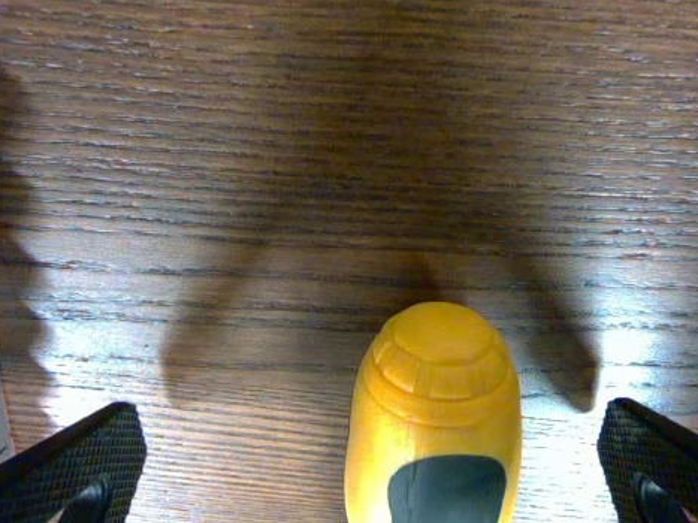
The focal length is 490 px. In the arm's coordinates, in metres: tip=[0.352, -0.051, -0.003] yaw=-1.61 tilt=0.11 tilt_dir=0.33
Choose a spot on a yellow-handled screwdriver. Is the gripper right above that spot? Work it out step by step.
Yellow-handled screwdriver: at (434, 420)
Where the gripper would land: (370, 426)
Gap right in the picture ≈ 0.009 m
Gap up in the picture ≈ 0.019 m
Picture right, in the arm's axes = (cos(yaw), sin(yaw)) = (cos(-1.61), sin(-1.61)) = (-0.039, -0.999)
Picture up, in the arm's axes = (-sin(yaw), cos(yaw)) = (0.999, -0.039)
Move = gap right * picture right + gap up * picture up = 0.009 * (-0.039, -0.999) + 0.019 * (0.999, -0.039) = (0.019, -0.010) m
Goal = tip + move = (0.352, -0.051) + (0.019, -0.010) = (0.371, -0.061) m
Distance to move = sqrt(0.019^2 + (-0.010)^2) = 0.021 m
Lined up (within 0.02 m)? 0.021 >= 0.02, so no
